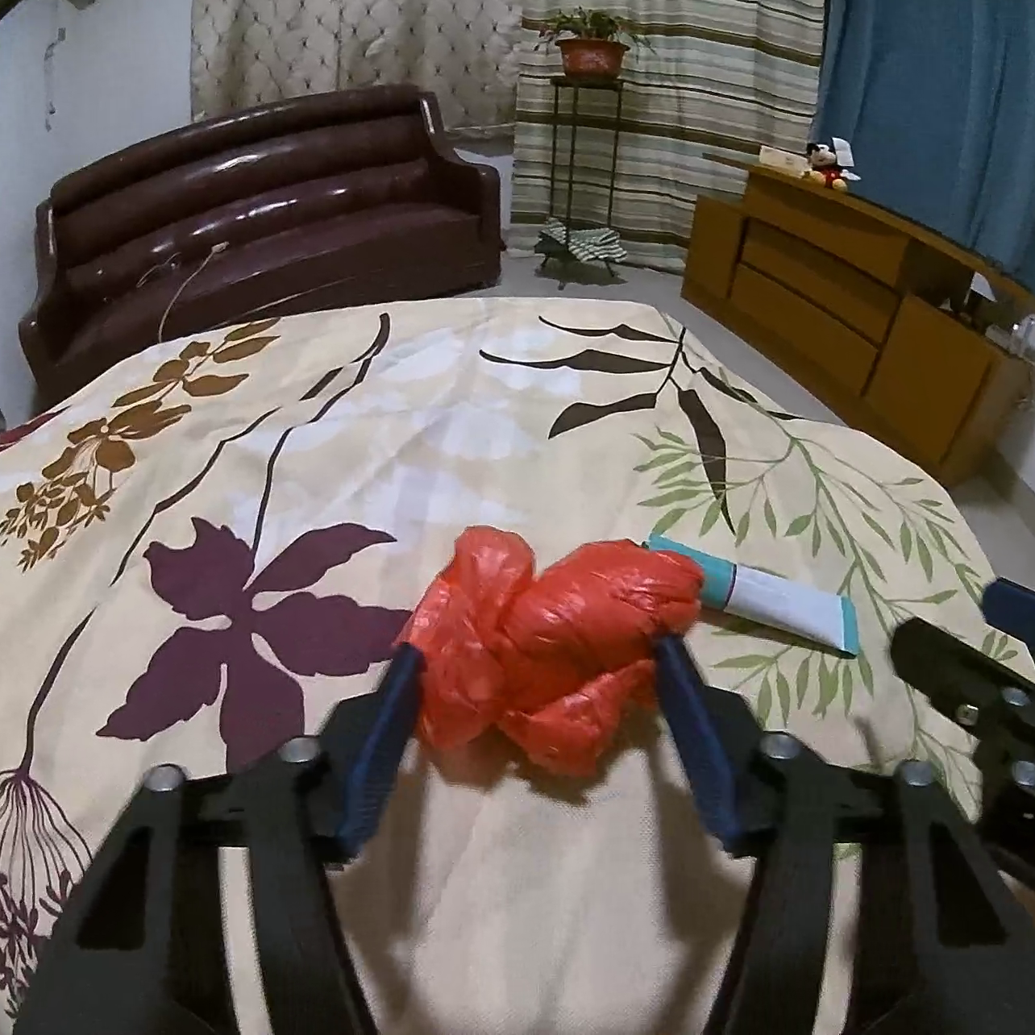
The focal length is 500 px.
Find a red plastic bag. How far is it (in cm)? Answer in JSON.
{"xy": [546, 658], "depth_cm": 10.7}
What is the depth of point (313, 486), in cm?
18.7
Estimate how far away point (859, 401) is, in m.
1.242
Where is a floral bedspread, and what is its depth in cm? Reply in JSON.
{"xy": [197, 556], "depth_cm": 16.0}
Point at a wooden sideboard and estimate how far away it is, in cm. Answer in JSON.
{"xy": [824, 280], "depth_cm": 120.3}
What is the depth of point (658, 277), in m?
2.107
